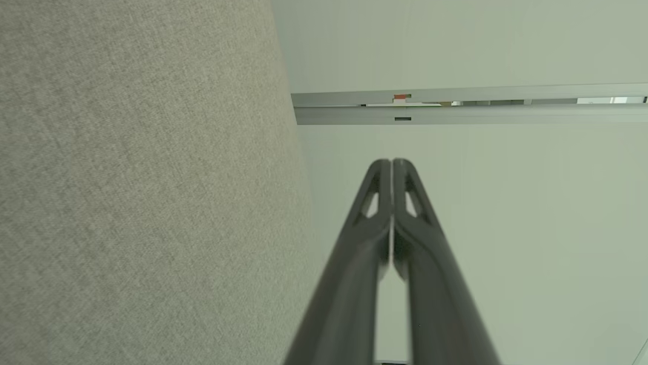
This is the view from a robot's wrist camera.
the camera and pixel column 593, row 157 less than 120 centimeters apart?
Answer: yes
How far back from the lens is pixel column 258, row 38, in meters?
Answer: 0.346
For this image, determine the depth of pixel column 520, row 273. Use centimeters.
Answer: 90.9
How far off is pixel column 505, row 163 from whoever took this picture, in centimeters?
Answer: 74.2
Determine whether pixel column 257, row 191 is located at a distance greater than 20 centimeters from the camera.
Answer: yes
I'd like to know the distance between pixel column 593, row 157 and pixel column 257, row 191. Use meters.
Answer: 0.724
